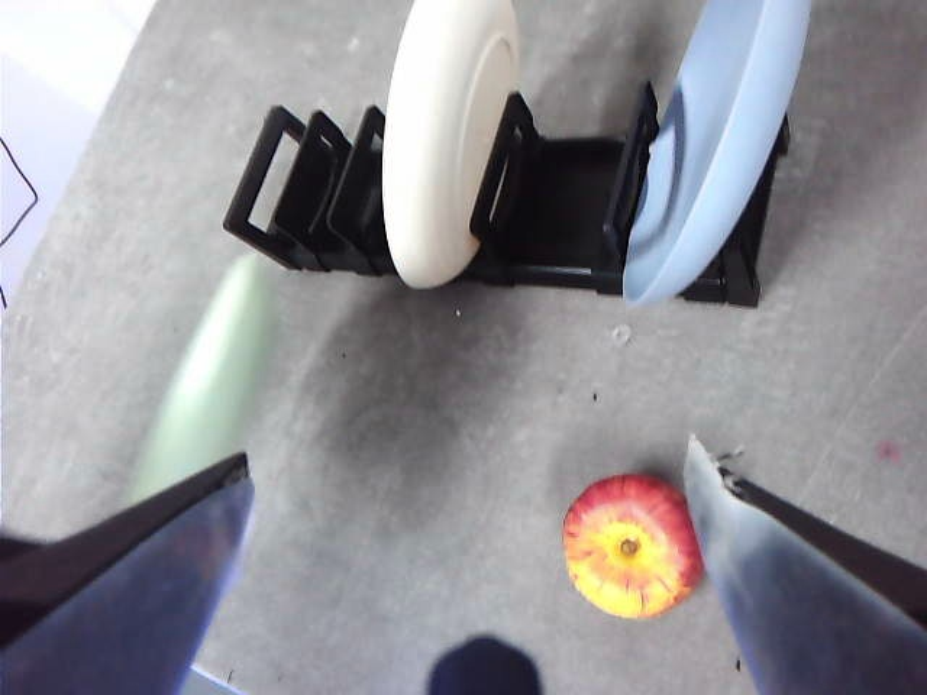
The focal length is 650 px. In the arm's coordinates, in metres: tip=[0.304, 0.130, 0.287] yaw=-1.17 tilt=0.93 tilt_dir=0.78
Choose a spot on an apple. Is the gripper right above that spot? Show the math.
Apple: pixel (626, 545)
Spot straight below the gripper: (672, 592)
Gap right in the picture ≈ -0.018 m
Gap up in the picture ≈ 0.022 m
Picture right, in the arm's axes = (cos(yaw), sin(yaw)) = (cos(-1.17), sin(-1.17)) = (0.390, -0.921)
Picture up, in the arm's axes = (-sin(yaw), cos(yaw)) = (0.921, 0.390)
Move = gap right × picture right + gap up × picture up = -0.018 × (0.390, -0.921) + 0.022 × (0.921, 0.390) = (0.013, 0.025) m
New position = tip + move = (0.304, 0.130) + (0.013, 0.025) = (0.317, 0.155) m
Distance to move = √(0.013² + 0.025²) = 0.028 m
Lined up (within 0.02 m)? 0.028 ≥ 0.02, so no
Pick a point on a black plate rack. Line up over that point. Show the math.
Black plate rack: pixel (565, 217)
Spot straight below the gripper: (672, 592)
Gap right in the picture ≈ -0.046 m
Gap up in the picture ≈ 0.251 m
Picture right, in the arm's axes = (cos(yaw), sin(yaw)) = (cos(-1.17), sin(-1.17)) = (0.390, -0.921)
Picture up, in the arm's axes = (-sin(yaw), cos(yaw)) = (0.921, 0.390)
Move = gap right × picture right + gap up × picture up = -0.046 × (0.390, -0.921) + 0.251 × (0.921, 0.390) = (0.213, 0.140) m
New position = tip + move = (0.304, 0.130) + (0.213, 0.140) = (0.517, 0.270) m
Distance to move = √(0.213² + 0.140²) = 0.255 m
Already lined up (within 0.02 m)? 0.255 ≥ 0.02, so no
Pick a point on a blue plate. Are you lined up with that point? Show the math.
Blue plate: pixel (717, 145)
Spot straight below the gripper: (672, 592)
Gap right in the picture ≈ 0.057 m
Gap up in the picture ≈ 0.148 m
Picture right, in the arm's axes = (cos(yaw), sin(yaw)) = (cos(-1.17), sin(-1.17)) = (0.390, -0.921)
Picture up, in the arm's axes = (-sin(yaw), cos(yaw)) = (0.921, 0.390)
Move = gap right × picture right + gap up × picture up = 0.057 × (0.390, -0.921) + 0.148 × (0.921, 0.390) = (0.159, 0.005) m
New position = tip + move = (0.304, 0.130) + (0.159, 0.005) = (0.463, 0.135) m
Distance to move = √(0.159² + 0.005²) = 0.159 m
Lined up (within 0.02 m)? 0.159 ≥ 0.02, so no
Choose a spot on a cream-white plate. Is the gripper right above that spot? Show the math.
Cream-white plate: pixel (446, 131)
Spot straight below the gripper: (672, 592)
Gap right in the picture ≈ -0.069 m
Gap up in the picture ≈ 0.218 m
Picture right, in the arm's axes = (cos(yaw), sin(yaw)) = (cos(-1.17), sin(-1.17)) = (0.390, -0.921)
Picture up, in the arm's axes = (-sin(yaw), cos(yaw)) = (0.921, 0.390)
Move = gap right × picture right + gap up × picture up = -0.069 × (0.390, -0.921) + 0.218 × (0.921, 0.390) = (0.174, 0.149) m
New position = tip + move = (0.304, 0.130) + (0.174, 0.149) = (0.478, 0.279) m
Distance to move = √(0.174² + 0.149²) = 0.229 m
Lined up (within 0.02 m)? 0.229 ≥ 0.02, so no
